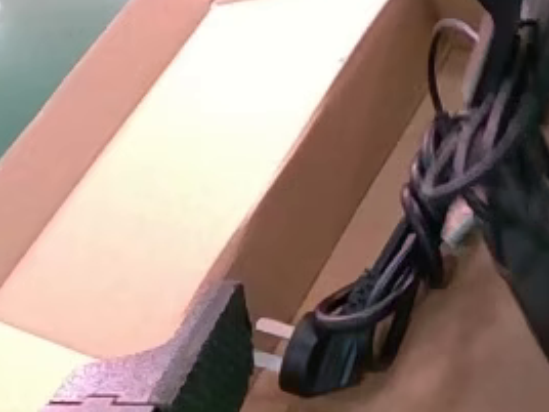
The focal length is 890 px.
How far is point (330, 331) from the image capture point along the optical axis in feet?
1.187

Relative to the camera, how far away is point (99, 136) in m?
0.530

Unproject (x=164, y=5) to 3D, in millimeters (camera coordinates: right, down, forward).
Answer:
(-61, -119, 571)

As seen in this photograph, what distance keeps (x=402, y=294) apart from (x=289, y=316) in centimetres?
6.9

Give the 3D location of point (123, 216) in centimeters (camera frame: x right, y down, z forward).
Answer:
(-7.2, 0.6, 47.8)

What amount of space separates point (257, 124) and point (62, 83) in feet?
0.516

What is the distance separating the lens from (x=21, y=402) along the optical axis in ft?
1.393

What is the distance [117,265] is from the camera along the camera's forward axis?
46.2 centimetres

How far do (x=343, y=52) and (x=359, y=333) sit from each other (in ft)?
0.536

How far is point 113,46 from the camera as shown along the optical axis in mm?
572

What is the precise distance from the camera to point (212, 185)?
1.524 feet

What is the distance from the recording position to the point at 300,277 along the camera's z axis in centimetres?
42.0

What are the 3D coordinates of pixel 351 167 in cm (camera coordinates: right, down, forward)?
(3.8, -1.9, 43.7)

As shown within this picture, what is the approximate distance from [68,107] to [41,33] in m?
0.079

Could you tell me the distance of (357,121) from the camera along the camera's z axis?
1.438ft

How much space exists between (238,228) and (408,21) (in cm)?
14.2

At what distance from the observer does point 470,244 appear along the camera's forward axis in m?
0.392
